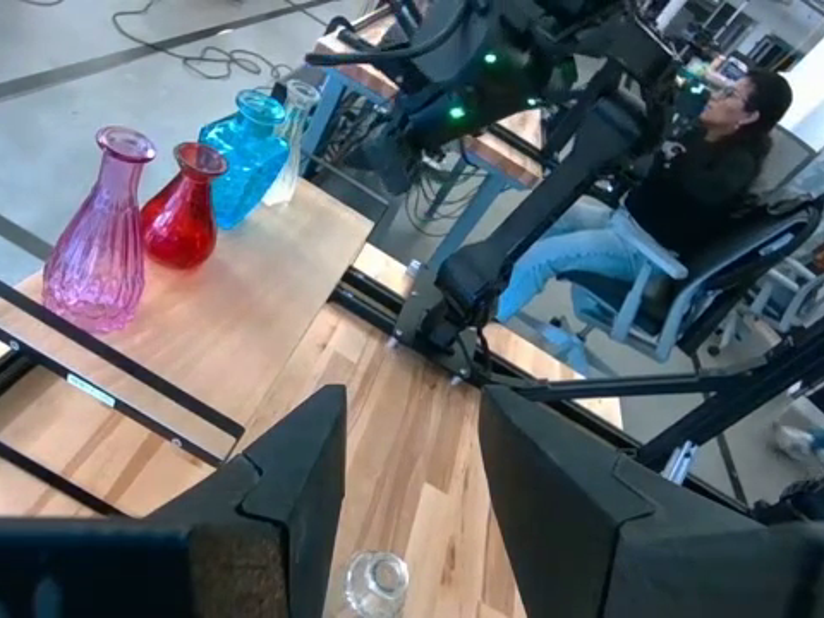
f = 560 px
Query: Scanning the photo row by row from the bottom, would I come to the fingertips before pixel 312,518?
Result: no
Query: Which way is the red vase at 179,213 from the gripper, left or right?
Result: left
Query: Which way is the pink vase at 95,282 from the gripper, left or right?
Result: left
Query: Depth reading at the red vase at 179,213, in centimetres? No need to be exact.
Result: about 47 centimeters
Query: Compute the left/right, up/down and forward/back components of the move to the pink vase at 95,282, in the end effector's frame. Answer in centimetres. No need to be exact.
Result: left by 21 centimeters, down by 6 centimeters and forward by 28 centimeters
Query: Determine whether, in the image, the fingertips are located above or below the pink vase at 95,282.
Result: below
